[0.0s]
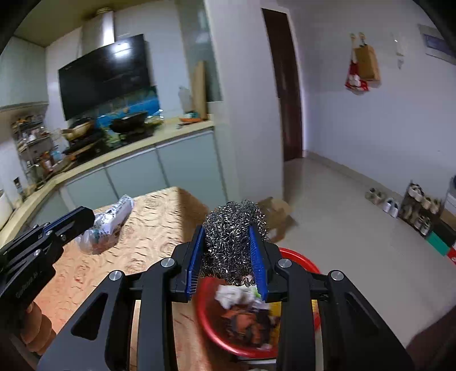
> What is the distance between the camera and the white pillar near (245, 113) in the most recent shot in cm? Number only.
84.4
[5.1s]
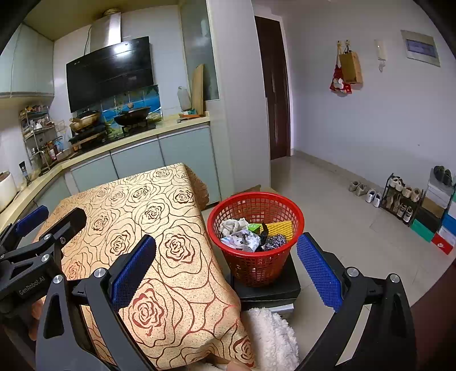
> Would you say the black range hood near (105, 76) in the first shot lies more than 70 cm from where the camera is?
Yes.
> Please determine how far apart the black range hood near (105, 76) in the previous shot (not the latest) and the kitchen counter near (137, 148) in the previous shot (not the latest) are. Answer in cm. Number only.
80.2
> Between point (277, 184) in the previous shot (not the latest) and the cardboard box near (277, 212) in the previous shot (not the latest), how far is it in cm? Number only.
20.4
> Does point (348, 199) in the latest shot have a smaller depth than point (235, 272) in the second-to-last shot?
No.
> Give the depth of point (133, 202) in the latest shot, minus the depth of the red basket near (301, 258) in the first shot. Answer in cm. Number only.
20.2
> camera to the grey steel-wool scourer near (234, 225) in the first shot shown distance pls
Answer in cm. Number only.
11.7
